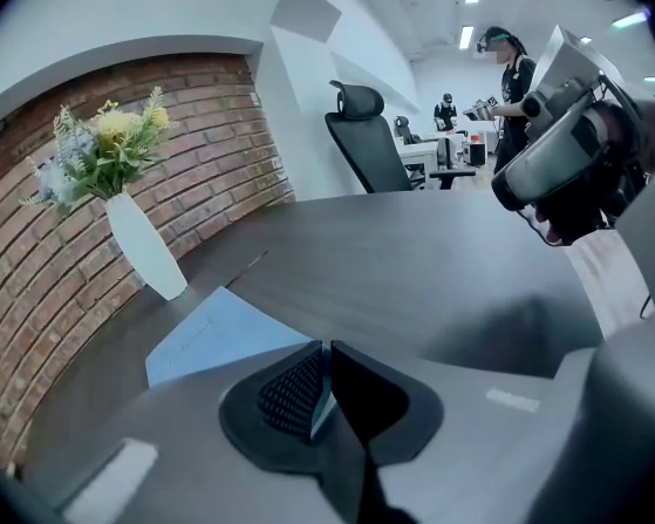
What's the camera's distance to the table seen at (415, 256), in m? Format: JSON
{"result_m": 0.190}
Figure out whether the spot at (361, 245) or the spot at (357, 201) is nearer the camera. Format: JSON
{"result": "spot at (361, 245)"}
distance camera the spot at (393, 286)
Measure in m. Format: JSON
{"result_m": 0.165}
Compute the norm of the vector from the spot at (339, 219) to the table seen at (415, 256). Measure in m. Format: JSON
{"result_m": 0.180}
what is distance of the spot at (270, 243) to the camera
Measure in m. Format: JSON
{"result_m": 0.338}
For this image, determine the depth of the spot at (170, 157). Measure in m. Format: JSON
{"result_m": 0.385}
